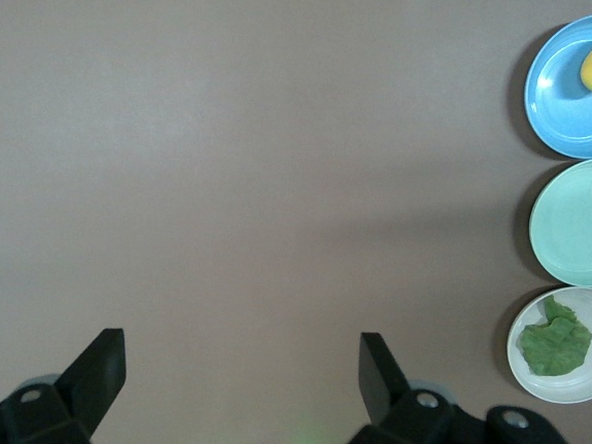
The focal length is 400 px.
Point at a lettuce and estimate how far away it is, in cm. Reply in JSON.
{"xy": [556, 343], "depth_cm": 63.0}
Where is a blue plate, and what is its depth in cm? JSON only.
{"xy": [554, 114], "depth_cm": 57.9}
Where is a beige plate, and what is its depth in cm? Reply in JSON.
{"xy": [543, 386], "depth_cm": 64.9}
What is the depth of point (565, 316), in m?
0.622
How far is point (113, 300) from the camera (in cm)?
64.8
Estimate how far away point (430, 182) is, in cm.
60.7
